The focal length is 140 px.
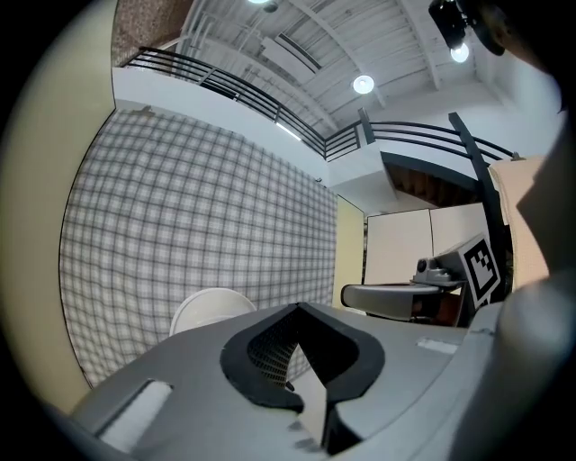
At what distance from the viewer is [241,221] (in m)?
0.695

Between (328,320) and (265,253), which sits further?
(265,253)

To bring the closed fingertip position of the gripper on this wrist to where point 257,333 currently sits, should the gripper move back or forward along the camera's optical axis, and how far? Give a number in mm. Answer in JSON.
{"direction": "back", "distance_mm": 48}

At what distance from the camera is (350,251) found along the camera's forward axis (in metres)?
1.472

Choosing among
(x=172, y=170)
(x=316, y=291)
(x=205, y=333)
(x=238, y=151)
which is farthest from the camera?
(x=316, y=291)

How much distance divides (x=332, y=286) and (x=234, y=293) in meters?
1.006

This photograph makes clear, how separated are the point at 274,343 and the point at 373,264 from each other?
78.94 inches

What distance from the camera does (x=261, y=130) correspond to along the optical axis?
1.607 meters

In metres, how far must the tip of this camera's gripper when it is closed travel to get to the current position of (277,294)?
0.780

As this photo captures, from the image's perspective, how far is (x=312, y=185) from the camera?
1143 mm

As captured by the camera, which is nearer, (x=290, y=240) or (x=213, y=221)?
(x=213, y=221)

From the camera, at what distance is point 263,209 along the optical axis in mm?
790

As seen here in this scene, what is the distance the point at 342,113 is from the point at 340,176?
205.3cm

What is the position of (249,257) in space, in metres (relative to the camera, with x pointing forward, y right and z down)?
(0.706, -0.220, 0.136)

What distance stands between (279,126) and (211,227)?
81.70 inches

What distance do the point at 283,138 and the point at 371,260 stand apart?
2.240 meters

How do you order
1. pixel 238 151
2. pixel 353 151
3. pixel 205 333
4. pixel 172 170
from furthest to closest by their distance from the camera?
pixel 353 151 → pixel 238 151 → pixel 172 170 → pixel 205 333

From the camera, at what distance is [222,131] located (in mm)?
648

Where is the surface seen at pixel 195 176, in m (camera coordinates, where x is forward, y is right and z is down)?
(0.561, -0.466, -0.274)

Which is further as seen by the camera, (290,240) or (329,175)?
(329,175)

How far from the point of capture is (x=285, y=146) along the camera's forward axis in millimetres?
1892

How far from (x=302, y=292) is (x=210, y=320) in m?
0.716

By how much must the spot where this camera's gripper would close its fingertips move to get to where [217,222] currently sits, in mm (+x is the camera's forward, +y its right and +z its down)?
(504, -365, -97)

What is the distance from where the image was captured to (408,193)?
2.582 metres

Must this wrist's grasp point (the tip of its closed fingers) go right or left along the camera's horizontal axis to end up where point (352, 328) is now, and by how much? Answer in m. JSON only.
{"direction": "right", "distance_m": 0.026}

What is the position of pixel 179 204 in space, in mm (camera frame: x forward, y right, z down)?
(516, -509, -124)

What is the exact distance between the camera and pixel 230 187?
2.190ft
